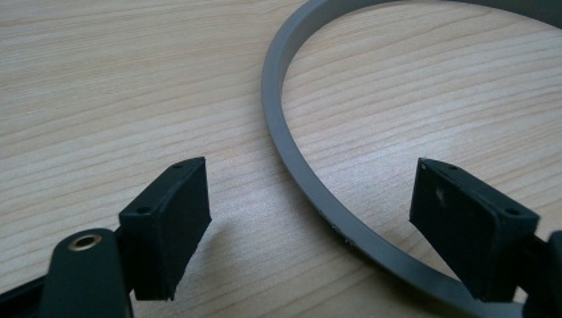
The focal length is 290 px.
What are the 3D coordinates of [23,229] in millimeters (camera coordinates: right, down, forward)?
(-100, 27, 111)

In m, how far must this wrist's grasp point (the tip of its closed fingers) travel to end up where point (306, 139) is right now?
0.03

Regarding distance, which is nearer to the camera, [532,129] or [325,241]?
[325,241]

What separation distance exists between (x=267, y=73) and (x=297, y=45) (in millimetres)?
45

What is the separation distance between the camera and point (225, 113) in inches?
5.58

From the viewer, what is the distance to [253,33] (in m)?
0.18

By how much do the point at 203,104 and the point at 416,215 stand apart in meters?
0.11

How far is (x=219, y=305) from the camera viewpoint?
9.5 centimetres

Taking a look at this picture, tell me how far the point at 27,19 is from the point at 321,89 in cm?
20.2

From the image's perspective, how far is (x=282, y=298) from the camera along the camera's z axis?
96 millimetres

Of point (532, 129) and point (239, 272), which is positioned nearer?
point (239, 272)

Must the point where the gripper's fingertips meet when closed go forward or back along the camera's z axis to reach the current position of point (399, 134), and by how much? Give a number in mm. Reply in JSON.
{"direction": "forward", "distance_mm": 20}

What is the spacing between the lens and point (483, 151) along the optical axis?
5.00 inches

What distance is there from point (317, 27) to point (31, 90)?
0.17 metres

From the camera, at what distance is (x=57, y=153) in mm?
131

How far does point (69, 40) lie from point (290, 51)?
13.9cm

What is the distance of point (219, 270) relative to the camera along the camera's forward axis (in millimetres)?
101

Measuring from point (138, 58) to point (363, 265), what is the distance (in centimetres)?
16.2

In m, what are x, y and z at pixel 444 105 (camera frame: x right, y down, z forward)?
(0.082, -0.027, 0.143)

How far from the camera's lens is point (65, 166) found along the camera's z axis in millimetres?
127

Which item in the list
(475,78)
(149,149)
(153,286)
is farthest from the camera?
(475,78)

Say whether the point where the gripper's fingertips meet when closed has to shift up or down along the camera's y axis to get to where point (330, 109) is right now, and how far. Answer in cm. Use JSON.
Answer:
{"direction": "up", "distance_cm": 3.2}

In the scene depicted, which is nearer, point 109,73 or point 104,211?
point 104,211

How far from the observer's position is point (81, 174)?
0.407 feet

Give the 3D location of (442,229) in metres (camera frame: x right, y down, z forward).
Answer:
(0.045, 0.020, 0.079)

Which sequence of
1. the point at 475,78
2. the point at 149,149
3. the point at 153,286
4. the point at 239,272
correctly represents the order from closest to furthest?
the point at 153,286, the point at 239,272, the point at 149,149, the point at 475,78

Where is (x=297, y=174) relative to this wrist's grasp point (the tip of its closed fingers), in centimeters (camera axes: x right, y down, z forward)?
(-0.5, -0.1, -0.8)
